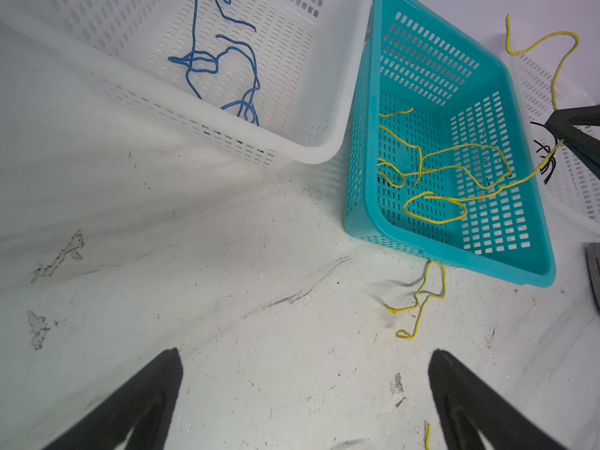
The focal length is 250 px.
What is the distance between the camera and point <312, 308> in meters? Digits only. 0.281
need distance point <163, 157> to point <312, 308>
(in meters) Digits only. 0.221
For point <163, 157> and point <297, 53>, whose distance to the camera is larger? point <297, 53>
Estimate the camera's range to point <80, 33>. (in meters) Digits only. 0.226
